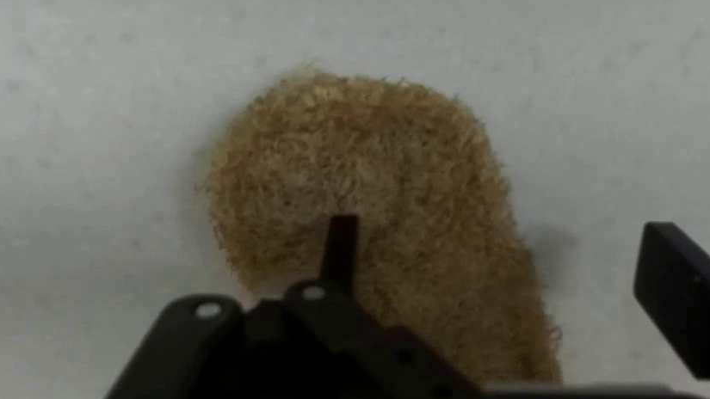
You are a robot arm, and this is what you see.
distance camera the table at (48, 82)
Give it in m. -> about 0.166 m
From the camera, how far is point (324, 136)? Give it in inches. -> about 6.5 in
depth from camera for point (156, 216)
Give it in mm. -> about 178 mm
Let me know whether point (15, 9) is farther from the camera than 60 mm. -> yep
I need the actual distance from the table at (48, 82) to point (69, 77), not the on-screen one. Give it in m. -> about 0.005 m
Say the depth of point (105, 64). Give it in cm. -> about 16.4 cm
